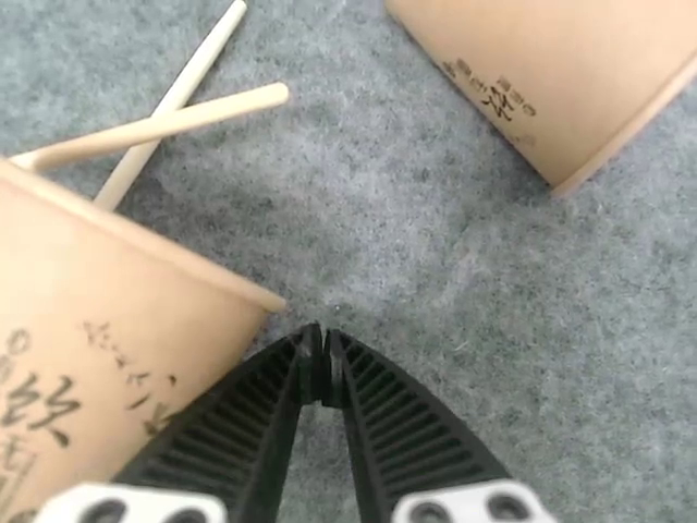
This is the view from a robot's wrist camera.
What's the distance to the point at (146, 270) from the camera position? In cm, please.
8.2

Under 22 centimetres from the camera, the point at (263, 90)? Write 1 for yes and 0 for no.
1

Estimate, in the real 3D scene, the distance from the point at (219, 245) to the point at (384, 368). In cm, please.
6.4

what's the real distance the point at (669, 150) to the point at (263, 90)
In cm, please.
14.4

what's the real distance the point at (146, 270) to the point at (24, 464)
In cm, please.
3.5

